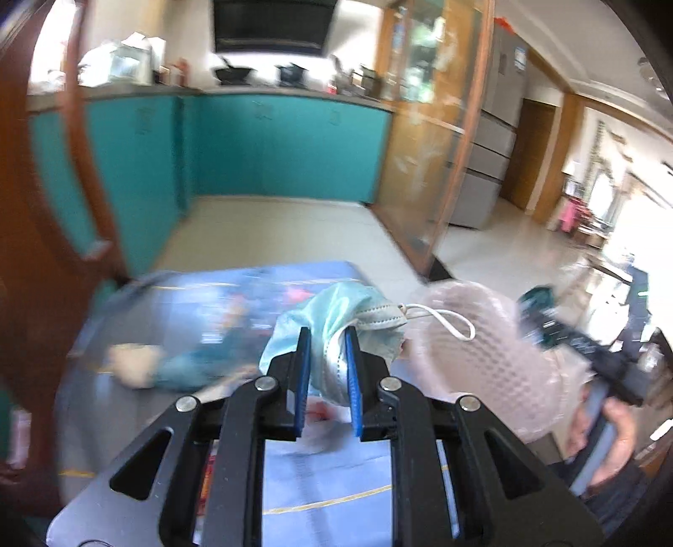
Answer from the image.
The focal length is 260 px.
In this image, the depth of the spot at pixel (282, 391) is roughly 0.08 m.
The nearer to the camera, of the crumpled face mask near (337, 316) and the spot at pixel (195, 163), is the crumpled face mask near (337, 316).
From the lens, the spot at pixel (395, 126) is about 1.48 m away.
In camera coordinates, the spot at pixel (382, 113) has a depth of 1.46 m.
The distance from the camera to the spot at pixel (155, 308) is 0.32 m.
Of the spot at pixel (319, 87) and the spot at pixel (213, 111), nearest the camera position is the spot at pixel (213, 111).
Straight-line distance, the crumpled face mask near (337, 316) to the spot at pixel (319, 87): 2.10 m.
